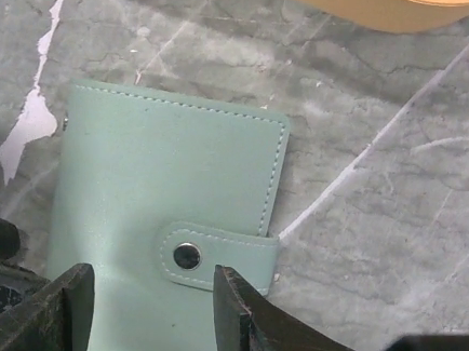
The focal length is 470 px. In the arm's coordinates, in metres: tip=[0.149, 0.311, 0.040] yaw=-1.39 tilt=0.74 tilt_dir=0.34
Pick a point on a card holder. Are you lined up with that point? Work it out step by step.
Card holder: at (173, 156)
Where the gripper would land if lowered straight down: (160, 268)
Gap right in the image: about 0.003 m
Gap up in the image: about 0.039 m
Image right, in the arm's axes = (cos(yaw), sin(yaw)) = (cos(-1.39), sin(-1.39)) = (0.180, -0.984)
Image up, in the arm's axes = (-sin(yaw), cos(yaw)) = (0.984, 0.180)
Move = gap right * image right + gap up * image up = 0.003 * (0.180, -0.984) + 0.039 * (0.984, 0.180) = (0.039, 0.004) m
Target = tip + move = (0.149, 0.311) + (0.039, 0.004) = (0.188, 0.315) m
Length of the move = sqrt(0.039^2 + 0.004^2) = 0.039 m
Lined up (within 0.02 m)? 0.039 >= 0.02, so no
